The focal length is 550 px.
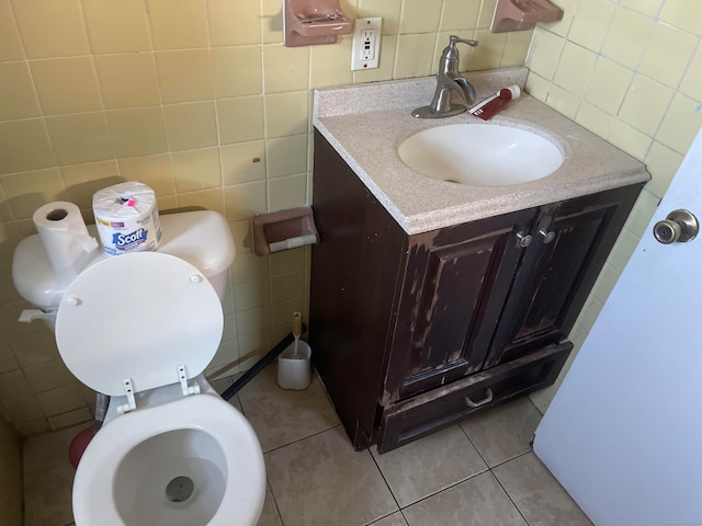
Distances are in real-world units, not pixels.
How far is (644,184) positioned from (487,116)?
41 centimetres

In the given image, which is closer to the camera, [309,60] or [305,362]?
[309,60]

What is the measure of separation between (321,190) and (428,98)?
14.5 inches

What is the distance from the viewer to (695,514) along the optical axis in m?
1.18

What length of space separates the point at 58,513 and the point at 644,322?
1524 mm

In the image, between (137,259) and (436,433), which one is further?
(436,433)

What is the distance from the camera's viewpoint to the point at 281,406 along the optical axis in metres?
1.73

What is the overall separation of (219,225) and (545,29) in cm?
99

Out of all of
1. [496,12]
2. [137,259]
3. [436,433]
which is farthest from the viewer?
[436,433]

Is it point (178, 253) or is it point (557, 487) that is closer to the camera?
point (178, 253)

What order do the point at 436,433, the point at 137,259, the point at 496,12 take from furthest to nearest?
1. the point at 436,433
2. the point at 496,12
3. the point at 137,259

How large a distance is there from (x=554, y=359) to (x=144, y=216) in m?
1.21

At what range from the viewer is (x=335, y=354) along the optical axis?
5.32 ft

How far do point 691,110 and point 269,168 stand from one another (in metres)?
0.96

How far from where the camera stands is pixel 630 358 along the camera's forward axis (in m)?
1.26

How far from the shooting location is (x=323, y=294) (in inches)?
63.0

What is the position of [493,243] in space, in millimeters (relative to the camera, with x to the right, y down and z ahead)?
(311, -42, 1196)

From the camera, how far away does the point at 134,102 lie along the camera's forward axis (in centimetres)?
114

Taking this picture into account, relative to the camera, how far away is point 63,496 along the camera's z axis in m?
1.47

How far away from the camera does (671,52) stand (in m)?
1.17

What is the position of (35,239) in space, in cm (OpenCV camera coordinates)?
(-68, -5, 118)

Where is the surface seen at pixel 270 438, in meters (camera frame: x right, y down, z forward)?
(-0.24, 0.53, 1.64)

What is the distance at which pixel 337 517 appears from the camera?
4.82ft
